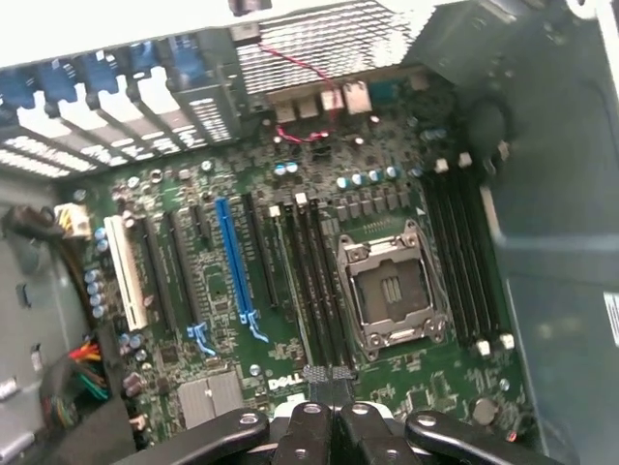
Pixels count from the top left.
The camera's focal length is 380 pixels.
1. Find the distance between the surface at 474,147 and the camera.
31.1cm
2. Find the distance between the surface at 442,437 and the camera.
9.4cm
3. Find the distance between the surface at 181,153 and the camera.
30.3cm
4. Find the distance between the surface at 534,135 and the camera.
24.3cm
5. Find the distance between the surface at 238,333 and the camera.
30.3cm
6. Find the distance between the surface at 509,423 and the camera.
31.3cm
